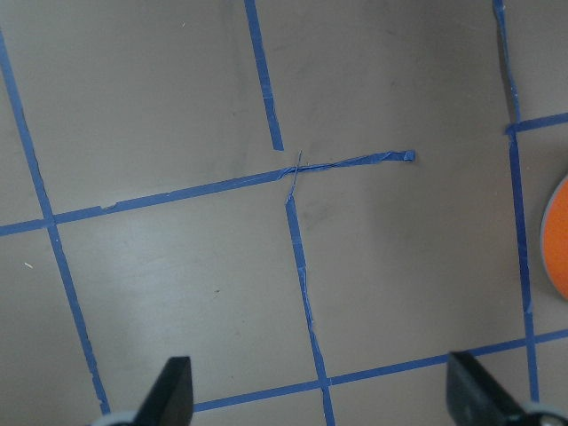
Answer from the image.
the depth at the point at <287, 92>? Give it in millimeters. Just the number. 408
Camera distance of the point at <256, 319>? Give it in millimeters. Just the number. 444
Guess how far the point at <306, 72> is from the lens. Give it in millimeters. Just the number. 405
Not the pixel distance, the real one: how far is the point at <338, 351> from the point at <287, 92>? Give it in millimeters. Just the number. 281
What's the distance from my viewpoint to the point at <338, 351>? Give it in millimeters. Just the number. 453
How far from the point at <216, 140> is the point at <306, 72>? Give it in millimeters. Just the number. 112
Could you estimate how far the point at <50, 216> is from the camera? Give it in millimeters. Just the number. 420
Check whether the distance from the camera to the point at <126, 354> is below 960 millimeters. (yes/no) yes
